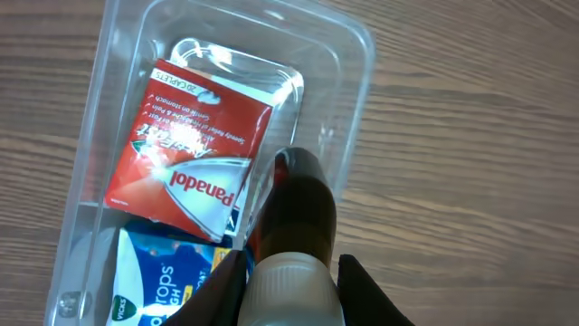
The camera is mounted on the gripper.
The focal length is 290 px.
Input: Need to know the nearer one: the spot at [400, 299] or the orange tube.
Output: No orange tube in this image.
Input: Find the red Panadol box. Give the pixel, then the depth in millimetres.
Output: [189, 155], 169 millimeters
